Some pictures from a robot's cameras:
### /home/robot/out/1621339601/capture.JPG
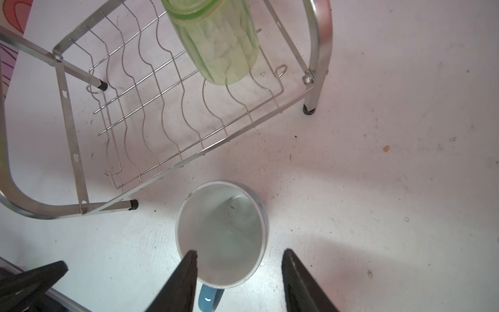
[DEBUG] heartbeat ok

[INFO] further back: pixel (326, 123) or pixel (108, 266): Pixel (108, 266)
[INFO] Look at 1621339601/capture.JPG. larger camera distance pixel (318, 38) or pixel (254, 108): Pixel (254, 108)
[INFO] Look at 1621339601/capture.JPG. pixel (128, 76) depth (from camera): 32.2 centimetres
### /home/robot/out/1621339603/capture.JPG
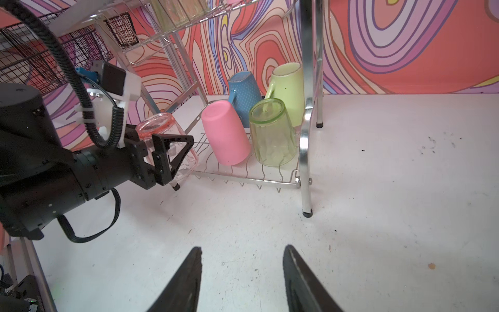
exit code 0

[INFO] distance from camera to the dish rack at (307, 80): 21.6 centimetres
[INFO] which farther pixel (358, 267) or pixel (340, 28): Pixel (340, 28)
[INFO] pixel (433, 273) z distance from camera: 20.6 centimetres
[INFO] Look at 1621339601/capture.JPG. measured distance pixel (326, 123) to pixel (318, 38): 12.8 centimetres
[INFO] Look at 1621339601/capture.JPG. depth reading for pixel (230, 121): 27.1 centimetres
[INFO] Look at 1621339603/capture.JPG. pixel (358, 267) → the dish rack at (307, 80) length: 23.8 centimetres
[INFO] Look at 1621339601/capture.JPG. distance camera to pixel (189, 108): 28.8 centimetres
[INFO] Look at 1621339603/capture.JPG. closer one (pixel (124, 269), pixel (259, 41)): Pixel (124, 269)
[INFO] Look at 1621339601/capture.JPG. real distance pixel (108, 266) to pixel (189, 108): 28.2 centimetres
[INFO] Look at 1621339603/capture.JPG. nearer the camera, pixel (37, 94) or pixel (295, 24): Pixel (37, 94)
